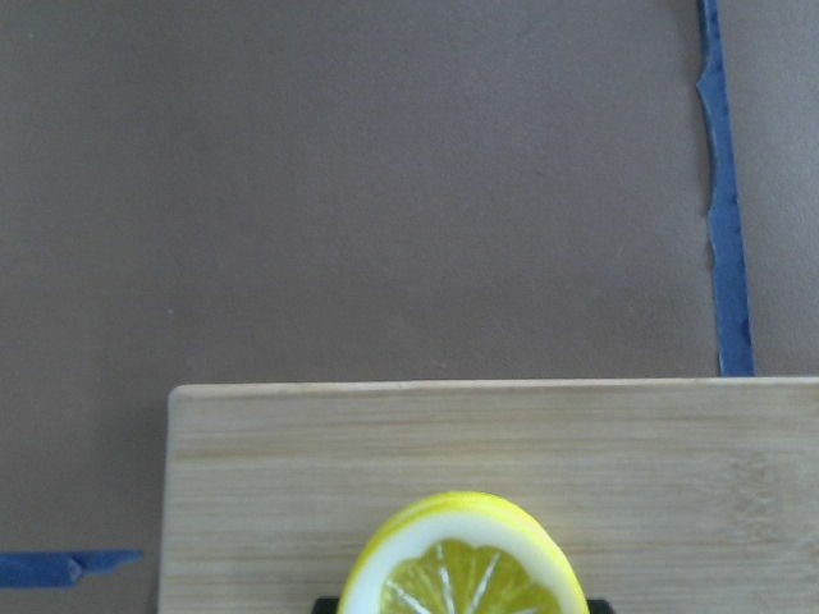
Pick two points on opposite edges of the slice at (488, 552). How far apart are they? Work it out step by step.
Physical span ≈ 4.3 cm
Opposite edges: (361, 552), (563, 552)
Span in pixels = 563 - 361 = 202 px
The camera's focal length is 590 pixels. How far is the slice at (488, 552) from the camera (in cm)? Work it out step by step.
Depth = focal length · physical span / span in pixels = 590 · 4.3 / 202 = 12.6 cm
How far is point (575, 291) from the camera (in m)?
0.18
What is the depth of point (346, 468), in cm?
16.1
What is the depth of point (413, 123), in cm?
19.1
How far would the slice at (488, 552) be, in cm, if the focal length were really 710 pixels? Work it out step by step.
Depth = focal length · physical span / span in pixels = 710 · 4.3 / 202 = 15.1 cm
